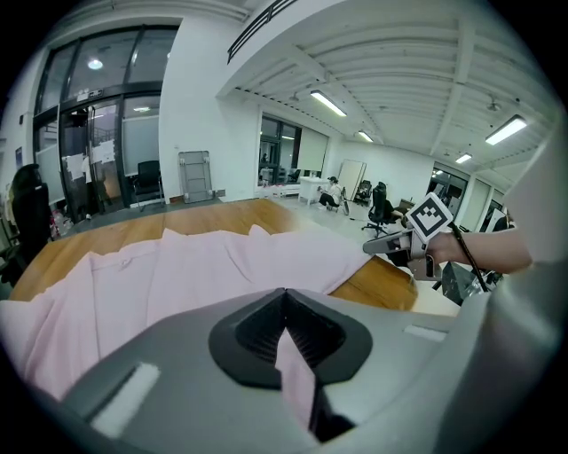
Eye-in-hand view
The estimated depth of the spot at pixel (x=170, y=197) from the camera is 243 cm.
The estimated depth of the spot at pixel (x=339, y=152) from the camera is 553 cm.
The z-distance from the camera to the spot at pixel (x=236, y=191) is 345 cm.
From the lens, the spot at pixel (x=377, y=301) is about 18 cm away.
Along the camera's viewing axis, the spot at pixel (x=294, y=206) is 387 cm out.
The camera's distance to the spot at pixel (x=347, y=262) comes out to 26 cm.
